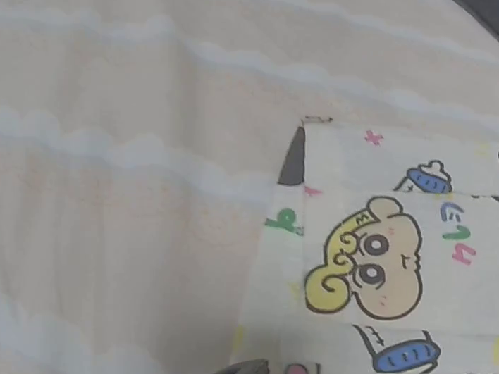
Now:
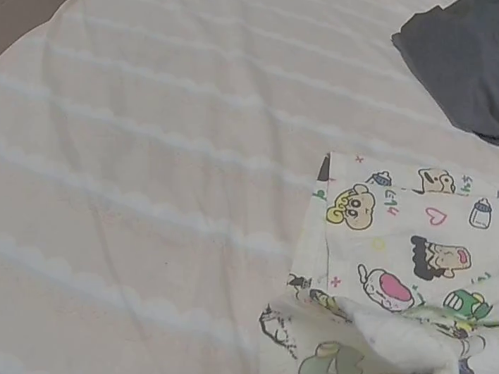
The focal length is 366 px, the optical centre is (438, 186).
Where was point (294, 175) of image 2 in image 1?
[224, 174]
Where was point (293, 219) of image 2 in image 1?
[216, 299]
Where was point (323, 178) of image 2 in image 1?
[291, 181]
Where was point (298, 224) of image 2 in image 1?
[228, 314]
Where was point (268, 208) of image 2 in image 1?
[154, 270]
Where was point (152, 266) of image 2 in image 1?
out of view
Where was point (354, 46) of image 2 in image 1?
out of view
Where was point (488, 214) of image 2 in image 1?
out of view
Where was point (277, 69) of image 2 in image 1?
out of view
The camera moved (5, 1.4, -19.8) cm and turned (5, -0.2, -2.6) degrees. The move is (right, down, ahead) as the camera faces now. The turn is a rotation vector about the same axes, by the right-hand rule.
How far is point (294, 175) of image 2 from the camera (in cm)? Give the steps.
Match in image 1: (224, 174)
Lens distortion: too large to triangulate
Depth ≈ 33.1 cm
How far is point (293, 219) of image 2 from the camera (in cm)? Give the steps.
Match in image 1: (216, 299)
Lens distortion: too large to triangulate
Depth ≈ 30.1 cm
